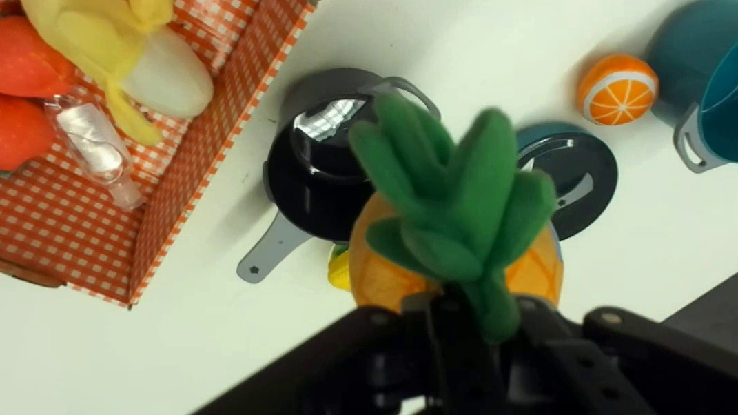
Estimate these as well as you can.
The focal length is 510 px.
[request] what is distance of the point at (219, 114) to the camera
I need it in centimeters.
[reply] 33.6
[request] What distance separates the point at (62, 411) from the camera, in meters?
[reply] 0.546
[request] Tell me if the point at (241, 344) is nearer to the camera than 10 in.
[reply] no
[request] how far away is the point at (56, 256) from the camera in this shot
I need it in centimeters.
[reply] 34.9
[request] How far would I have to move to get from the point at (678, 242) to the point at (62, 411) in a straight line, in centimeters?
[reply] 69.2
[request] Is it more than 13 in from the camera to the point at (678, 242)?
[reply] yes
